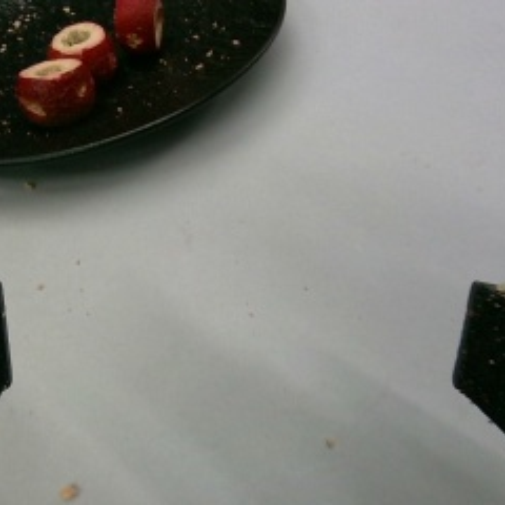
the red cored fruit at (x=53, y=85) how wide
Roughly 3.0 centimeters.
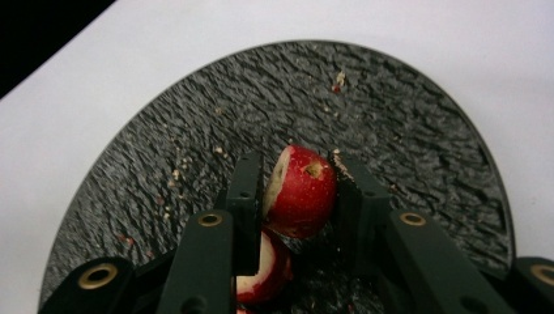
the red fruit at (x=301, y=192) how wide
Roughly 2.0 centimeters.
